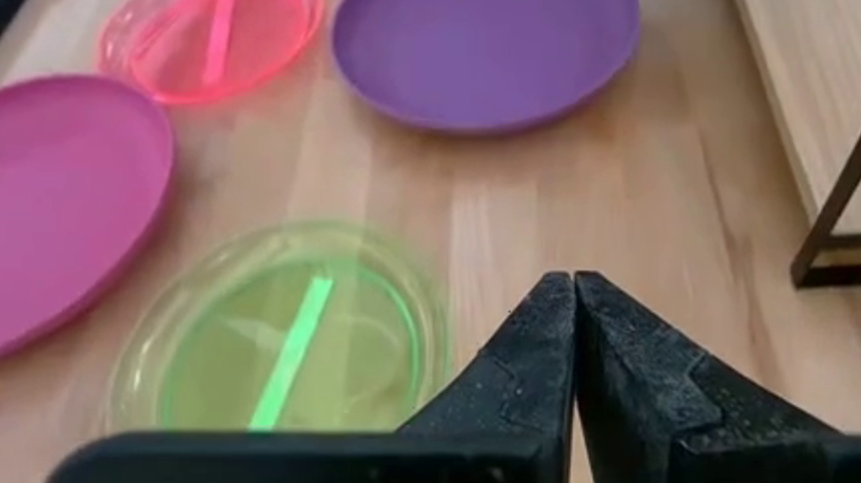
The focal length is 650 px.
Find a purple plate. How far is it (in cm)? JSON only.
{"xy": [485, 25], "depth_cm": 43.9}
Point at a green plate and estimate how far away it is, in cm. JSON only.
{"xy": [291, 341], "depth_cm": 31.3}
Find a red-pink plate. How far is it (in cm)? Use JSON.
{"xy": [19, 189], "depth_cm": 38.2}
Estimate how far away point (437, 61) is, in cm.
42.0
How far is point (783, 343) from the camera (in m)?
0.291
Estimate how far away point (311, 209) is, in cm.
36.1
